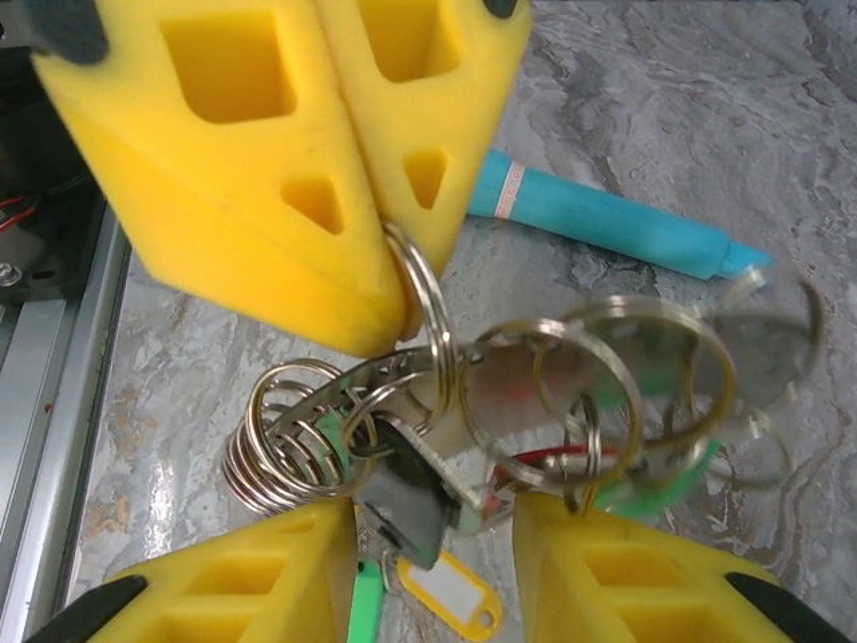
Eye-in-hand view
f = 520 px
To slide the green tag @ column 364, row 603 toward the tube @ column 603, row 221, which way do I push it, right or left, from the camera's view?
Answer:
Right
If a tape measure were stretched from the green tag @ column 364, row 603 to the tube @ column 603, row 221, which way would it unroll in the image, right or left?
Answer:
Right
